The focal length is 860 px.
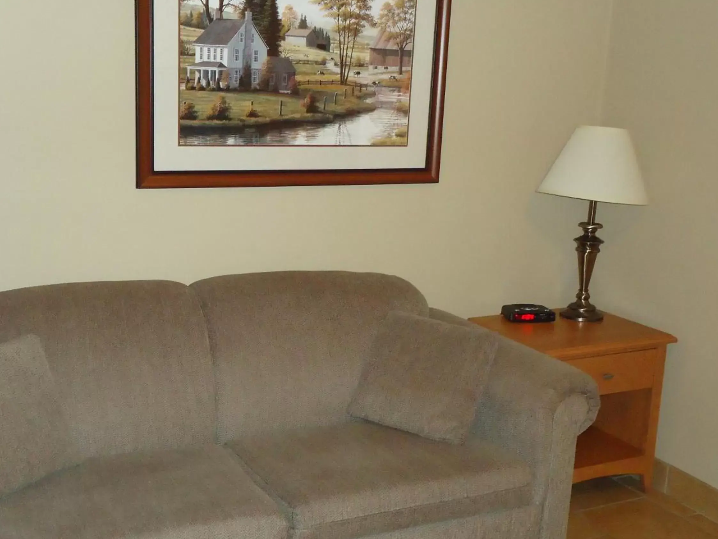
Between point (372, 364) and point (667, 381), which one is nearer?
point (372, 364)

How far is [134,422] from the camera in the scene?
2501 mm

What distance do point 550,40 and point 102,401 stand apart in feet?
7.43

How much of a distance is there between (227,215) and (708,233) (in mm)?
1780

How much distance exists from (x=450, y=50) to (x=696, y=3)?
92 cm

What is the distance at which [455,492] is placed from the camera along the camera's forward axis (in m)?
2.42

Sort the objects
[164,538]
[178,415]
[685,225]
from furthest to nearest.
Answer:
[685,225] → [178,415] → [164,538]

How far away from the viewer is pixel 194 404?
8.54 ft

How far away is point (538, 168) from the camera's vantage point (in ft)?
11.8

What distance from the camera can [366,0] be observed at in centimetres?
307

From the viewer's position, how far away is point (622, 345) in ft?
10.5

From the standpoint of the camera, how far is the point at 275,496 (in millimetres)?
2291

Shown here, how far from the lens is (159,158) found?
9.27 ft

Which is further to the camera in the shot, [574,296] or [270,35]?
[574,296]

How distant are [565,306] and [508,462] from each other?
56.5 inches

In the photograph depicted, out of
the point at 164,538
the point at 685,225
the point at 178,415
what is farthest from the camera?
the point at 685,225

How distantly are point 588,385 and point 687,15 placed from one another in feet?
5.14

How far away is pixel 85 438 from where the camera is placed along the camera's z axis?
243cm

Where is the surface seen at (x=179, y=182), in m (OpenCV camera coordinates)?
(-0.60, -0.29, 2.86)

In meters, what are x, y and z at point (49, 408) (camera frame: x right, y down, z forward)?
(-0.83, 0.37, 2.28)

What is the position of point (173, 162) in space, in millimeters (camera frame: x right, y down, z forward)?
(-621, -358, 2851)

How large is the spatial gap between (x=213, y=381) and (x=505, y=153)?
62.0 inches

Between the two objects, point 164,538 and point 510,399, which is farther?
point 510,399
